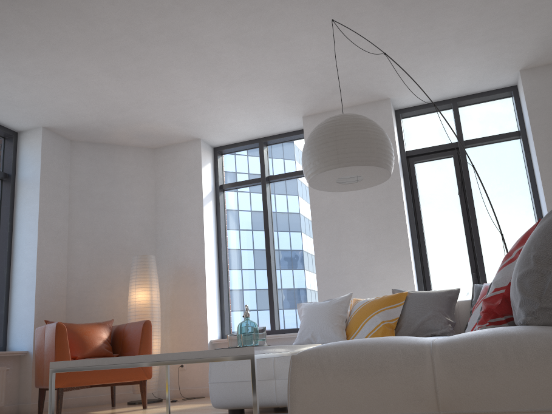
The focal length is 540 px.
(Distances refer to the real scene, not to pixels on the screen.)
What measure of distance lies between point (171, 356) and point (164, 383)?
3904mm

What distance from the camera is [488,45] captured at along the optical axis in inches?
195

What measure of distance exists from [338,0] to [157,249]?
363 cm

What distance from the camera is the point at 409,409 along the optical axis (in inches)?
54.9

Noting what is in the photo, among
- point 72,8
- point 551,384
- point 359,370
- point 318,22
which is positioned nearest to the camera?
point 551,384

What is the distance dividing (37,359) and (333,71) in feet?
12.6

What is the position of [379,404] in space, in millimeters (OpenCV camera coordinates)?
(275, 524, 1417)

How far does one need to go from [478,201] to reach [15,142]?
201 inches

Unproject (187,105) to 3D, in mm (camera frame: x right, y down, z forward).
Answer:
(-928, -1071, 5697)

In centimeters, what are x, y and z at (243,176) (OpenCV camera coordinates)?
(-41, -39, 679)

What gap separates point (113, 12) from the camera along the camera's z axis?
4124 mm

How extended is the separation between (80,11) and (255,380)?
10.4 ft

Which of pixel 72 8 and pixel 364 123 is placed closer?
pixel 364 123

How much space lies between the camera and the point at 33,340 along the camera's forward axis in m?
5.36

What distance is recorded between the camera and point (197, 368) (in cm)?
592

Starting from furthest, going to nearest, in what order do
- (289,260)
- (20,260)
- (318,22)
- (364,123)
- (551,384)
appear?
1. (289,260)
2. (20,260)
3. (318,22)
4. (364,123)
5. (551,384)

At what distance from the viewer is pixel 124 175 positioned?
6531 mm

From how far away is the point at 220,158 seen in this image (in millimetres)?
6908

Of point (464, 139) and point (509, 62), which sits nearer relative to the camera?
point (509, 62)

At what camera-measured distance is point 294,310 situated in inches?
243

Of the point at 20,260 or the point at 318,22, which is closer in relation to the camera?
the point at 318,22

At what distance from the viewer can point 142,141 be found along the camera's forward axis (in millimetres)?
6553

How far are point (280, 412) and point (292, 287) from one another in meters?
2.50
